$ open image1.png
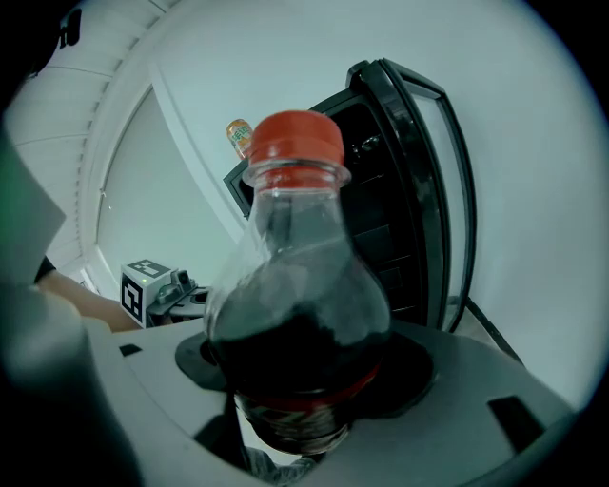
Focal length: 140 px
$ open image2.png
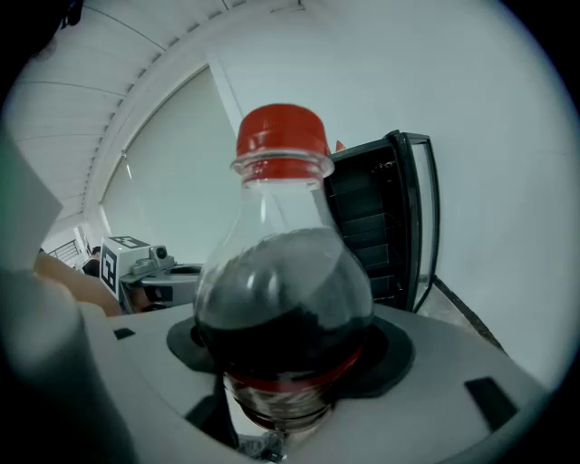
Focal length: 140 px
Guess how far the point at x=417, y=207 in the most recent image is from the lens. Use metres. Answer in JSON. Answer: {"result_m": 0.419}
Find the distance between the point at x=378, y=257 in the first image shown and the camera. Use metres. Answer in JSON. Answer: {"result_m": 0.621}
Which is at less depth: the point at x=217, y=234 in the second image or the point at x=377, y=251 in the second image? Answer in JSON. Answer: {"result": "point at x=377, y=251 in the second image"}
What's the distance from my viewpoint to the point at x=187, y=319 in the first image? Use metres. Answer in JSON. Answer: {"result_m": 0.131}
